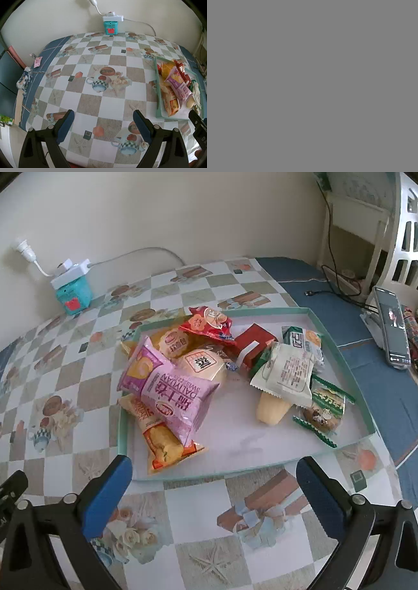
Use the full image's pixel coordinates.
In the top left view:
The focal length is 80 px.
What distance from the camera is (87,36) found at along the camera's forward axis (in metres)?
0.420

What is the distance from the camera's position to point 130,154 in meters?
0.141

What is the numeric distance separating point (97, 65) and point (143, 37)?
0.348 m

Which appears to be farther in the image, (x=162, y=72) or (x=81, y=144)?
(x=162, y=72)

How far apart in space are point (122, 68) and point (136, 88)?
87mm

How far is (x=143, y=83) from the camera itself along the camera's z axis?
230 mm

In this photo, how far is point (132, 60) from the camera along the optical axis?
280mm

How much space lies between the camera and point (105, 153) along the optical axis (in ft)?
0.500

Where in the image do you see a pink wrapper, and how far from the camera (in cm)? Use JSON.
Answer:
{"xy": [38, 62], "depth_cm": 34.7}

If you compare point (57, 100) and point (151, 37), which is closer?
point (57, 100)

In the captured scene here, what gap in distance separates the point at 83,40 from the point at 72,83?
299 millimetres

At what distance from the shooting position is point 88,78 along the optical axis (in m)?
0.262

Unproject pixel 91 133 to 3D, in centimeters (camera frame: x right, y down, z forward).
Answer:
(-3.1, 11.5, 18.3)

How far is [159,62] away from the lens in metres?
0.254

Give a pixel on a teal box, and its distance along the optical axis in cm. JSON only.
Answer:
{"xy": [111, 27], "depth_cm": 34.8}

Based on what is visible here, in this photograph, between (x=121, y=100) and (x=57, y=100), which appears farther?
(x=57, y=100)

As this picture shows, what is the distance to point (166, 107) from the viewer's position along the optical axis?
164 millimetres

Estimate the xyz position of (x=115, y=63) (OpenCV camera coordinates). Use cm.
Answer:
(4.6, -9.3, 28.0)

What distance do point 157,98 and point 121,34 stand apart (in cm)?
41.0
